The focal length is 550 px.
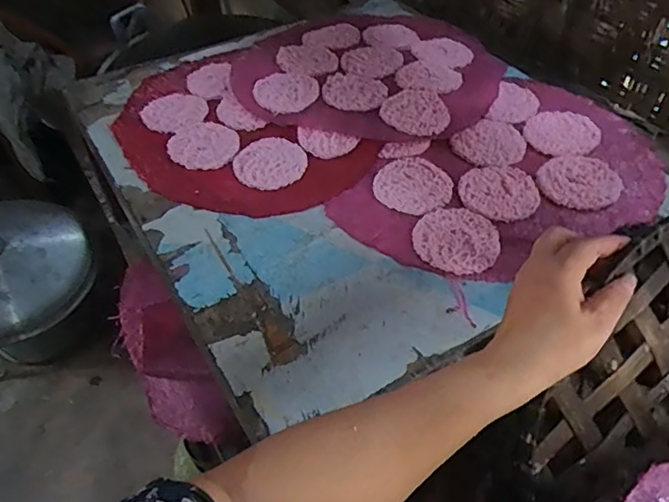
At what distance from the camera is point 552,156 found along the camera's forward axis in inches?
23.54

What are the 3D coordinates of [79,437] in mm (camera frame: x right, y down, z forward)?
(-674, 493, 1452)

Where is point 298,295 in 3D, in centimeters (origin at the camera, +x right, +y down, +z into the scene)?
(-3.2, 3.9, 48.5)

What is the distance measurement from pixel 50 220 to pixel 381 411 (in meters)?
1.332

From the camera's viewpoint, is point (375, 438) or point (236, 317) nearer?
point (375, 438)

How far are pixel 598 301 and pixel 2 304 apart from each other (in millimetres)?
1292

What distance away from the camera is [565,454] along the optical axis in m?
0.402

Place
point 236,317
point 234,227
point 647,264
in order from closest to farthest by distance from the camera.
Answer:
point 647,264 < point 236,317 < point 234,227

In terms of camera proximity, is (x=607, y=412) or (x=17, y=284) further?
(x=17, y=284)

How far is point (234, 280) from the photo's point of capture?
1.622ft

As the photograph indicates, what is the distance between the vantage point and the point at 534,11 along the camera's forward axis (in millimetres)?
896

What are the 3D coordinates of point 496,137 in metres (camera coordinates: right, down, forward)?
(0.183, -0.128, 0.620)

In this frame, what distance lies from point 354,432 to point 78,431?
136.9 cm

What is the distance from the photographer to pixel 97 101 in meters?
0.691

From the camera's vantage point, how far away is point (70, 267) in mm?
1317

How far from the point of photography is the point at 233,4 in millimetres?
1528

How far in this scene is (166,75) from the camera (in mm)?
735

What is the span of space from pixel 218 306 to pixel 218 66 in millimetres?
391

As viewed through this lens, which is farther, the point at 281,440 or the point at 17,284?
the point at 17,284

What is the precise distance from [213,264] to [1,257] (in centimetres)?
105.8

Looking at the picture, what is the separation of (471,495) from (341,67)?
525mm

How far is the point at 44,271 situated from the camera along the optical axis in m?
1.303

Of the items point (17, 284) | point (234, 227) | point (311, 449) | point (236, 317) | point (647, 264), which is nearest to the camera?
point (311, 449)
